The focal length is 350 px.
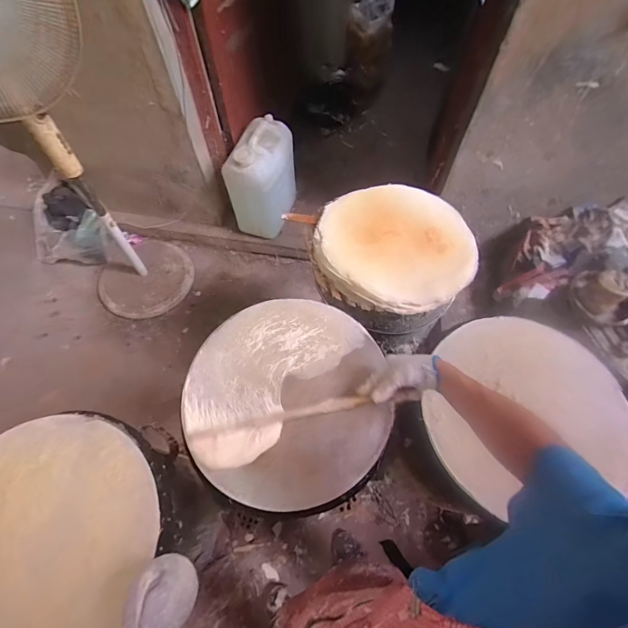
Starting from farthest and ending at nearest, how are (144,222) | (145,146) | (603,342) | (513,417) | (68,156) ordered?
(144,222) > (145,146) > (68,156) > (603,342) > (513,417)

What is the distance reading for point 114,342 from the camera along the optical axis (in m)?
1.566

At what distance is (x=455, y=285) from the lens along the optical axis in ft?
2.672

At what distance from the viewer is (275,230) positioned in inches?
63.37

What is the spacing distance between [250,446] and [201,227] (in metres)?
1.389

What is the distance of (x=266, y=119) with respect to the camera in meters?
1.452

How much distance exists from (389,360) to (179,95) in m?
1.183

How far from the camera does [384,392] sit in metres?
0.581

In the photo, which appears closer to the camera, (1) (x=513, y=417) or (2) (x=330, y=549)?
(1) (x=513, y=417)

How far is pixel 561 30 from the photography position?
0.879 m

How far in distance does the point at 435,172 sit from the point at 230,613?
5.698 ft

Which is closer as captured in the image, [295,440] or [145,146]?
[295,440]

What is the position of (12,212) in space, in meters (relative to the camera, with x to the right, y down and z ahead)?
(-1.551, -0.521, 1.782)

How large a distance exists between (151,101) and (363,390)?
4.173ft

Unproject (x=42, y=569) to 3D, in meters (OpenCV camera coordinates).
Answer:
(-0.400, 0.376, 0.510)

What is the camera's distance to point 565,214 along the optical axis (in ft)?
4.206

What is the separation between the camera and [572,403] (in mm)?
628

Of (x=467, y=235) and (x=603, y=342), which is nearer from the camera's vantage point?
(x=603, y=342)

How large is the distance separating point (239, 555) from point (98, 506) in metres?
0.803

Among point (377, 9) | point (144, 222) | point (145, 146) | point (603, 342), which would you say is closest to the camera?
point (603, 342)

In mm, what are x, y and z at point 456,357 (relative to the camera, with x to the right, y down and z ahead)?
(278, 85, 675)

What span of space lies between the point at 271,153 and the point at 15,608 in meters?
1.407

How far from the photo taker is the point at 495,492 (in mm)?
557
